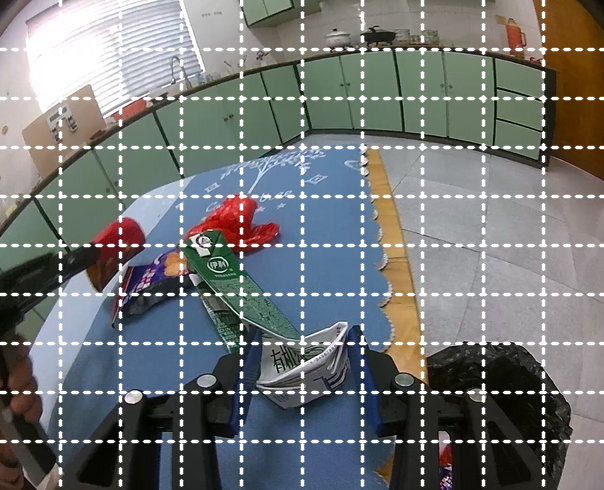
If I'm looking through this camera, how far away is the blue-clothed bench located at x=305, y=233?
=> The blue-clothed bench located at x=305, y=233 sits about 0.25m away.
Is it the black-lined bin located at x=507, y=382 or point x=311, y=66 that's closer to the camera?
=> That would be the black-lined bin located at x=507, y=382.
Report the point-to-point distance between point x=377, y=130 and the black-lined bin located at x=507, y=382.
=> I get 2.09m.
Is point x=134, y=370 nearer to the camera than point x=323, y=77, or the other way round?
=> Going with point x=134, y=370.
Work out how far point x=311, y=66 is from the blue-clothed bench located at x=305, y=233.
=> They're about 2.26m apart.
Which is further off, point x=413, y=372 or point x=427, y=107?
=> My answer is point x=427, y=107.
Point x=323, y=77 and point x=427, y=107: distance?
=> They're about 0.92m apart.
